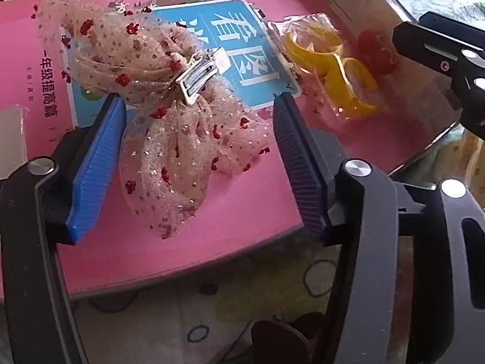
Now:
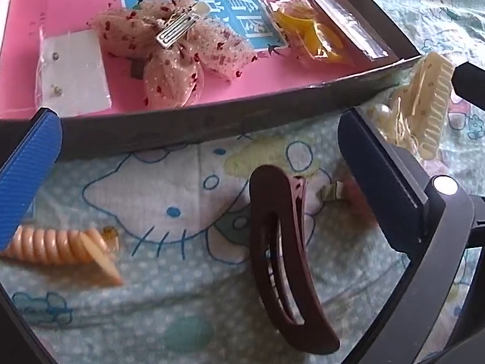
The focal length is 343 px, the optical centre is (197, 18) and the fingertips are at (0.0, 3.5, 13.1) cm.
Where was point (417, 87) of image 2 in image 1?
[472, 145]
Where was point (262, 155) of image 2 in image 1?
[270, 289]
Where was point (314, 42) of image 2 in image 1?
[340, 88]
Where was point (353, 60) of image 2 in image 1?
[391, 106]
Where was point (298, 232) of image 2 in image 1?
out of view
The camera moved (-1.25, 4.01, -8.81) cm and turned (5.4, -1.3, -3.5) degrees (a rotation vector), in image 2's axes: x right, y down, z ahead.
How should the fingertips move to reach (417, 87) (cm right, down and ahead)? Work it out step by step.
Same point in image 1: (472, 145)
Lens distortion: too large to triangulate
Depth by eye ~ 20.4 cm
Right of the camera ~ 15.6 cm
Down from the camera ~ 4.9 cm
Offset = (right, down, depth) - fingertips = (15.6, 4.9, 20.4) - (0.0, 3.5, 13.1) = (15.6, 1.4, 7.3) cm
Between the fingers? no
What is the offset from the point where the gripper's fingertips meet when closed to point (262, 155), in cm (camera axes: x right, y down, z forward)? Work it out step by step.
Same point in image 1: (270, 289)
Lens distortion: too large to triangulate
Depth by eye ~ 17.9 cm
Right of the camera ~ 3.7 cm
Down from the camera ~ 7.7 cm
Offset = (right, down, depth) - fingertips = (3.7, 7.7, 17.9) - (0.0, 3.5, 13.1) = (3.7, 4.2, 4.8) cm
Between the fingers? no
